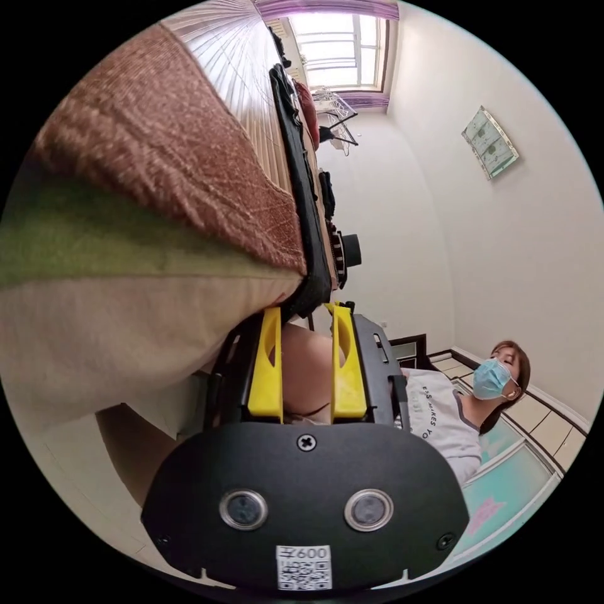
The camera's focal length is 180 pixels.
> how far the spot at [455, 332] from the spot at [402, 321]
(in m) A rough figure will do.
About 1.37 meters
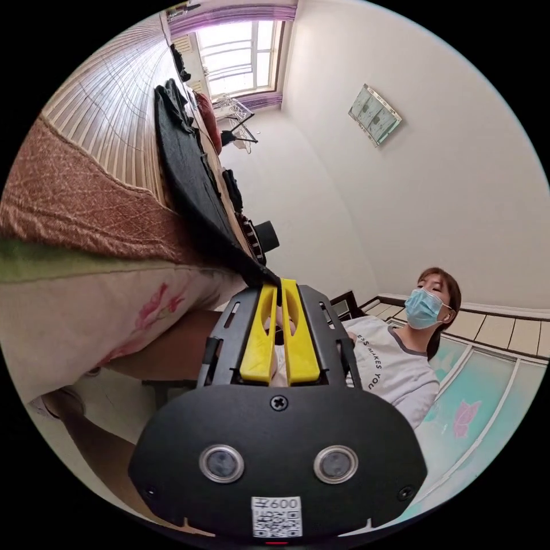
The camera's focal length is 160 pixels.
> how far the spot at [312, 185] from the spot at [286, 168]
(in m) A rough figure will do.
About 0.78 meters
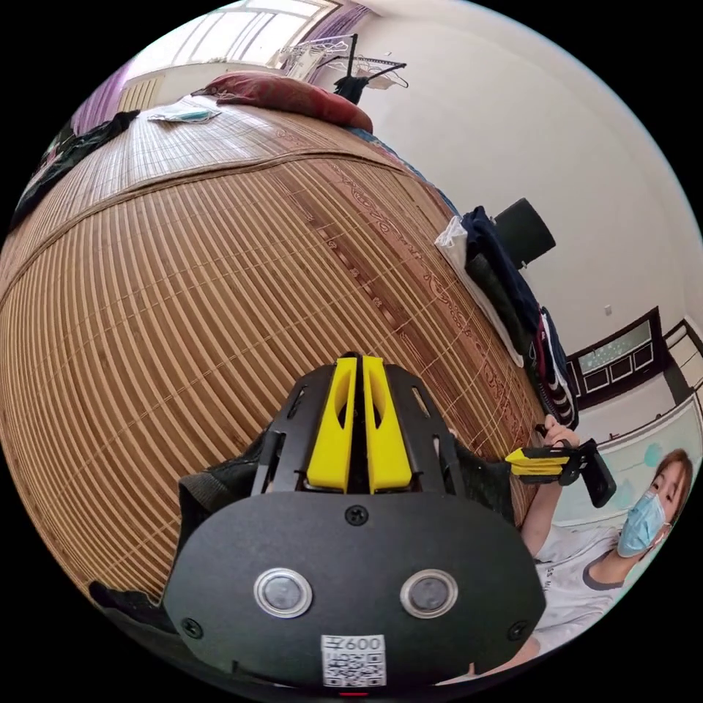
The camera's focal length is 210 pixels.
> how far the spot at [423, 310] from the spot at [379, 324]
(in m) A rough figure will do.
About 0.08 meters
